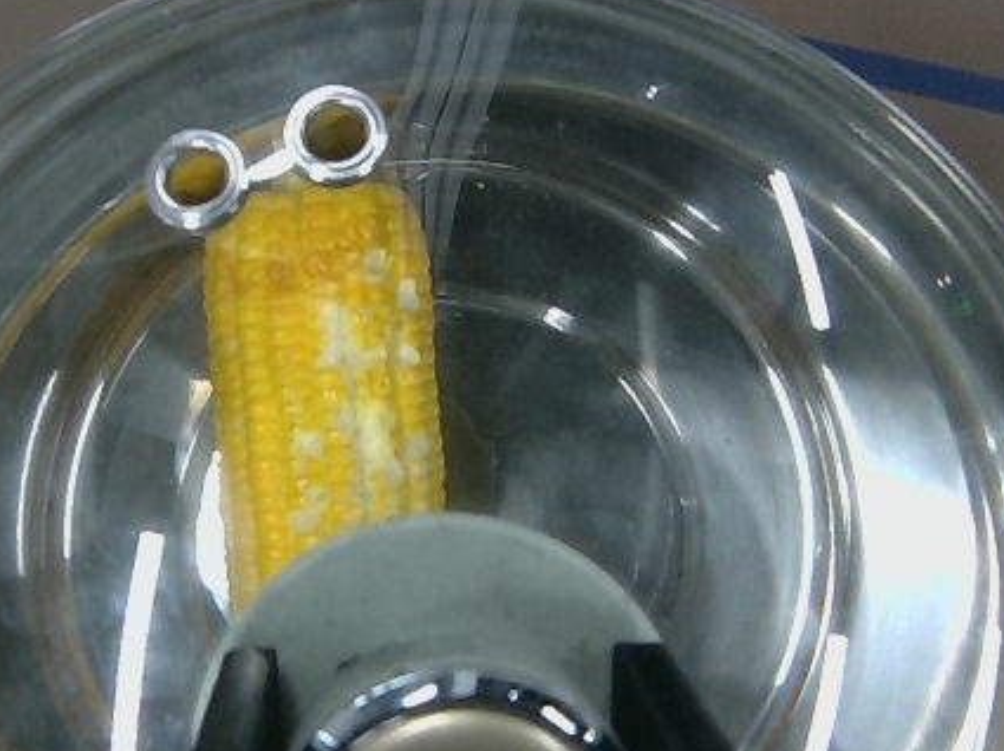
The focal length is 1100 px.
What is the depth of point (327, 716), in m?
0.130
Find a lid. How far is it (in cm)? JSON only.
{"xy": [752, 355], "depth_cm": 25.6}
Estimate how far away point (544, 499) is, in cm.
29.2
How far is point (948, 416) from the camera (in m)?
0.203
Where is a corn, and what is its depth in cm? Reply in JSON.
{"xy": [317, 275], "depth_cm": 22.7}
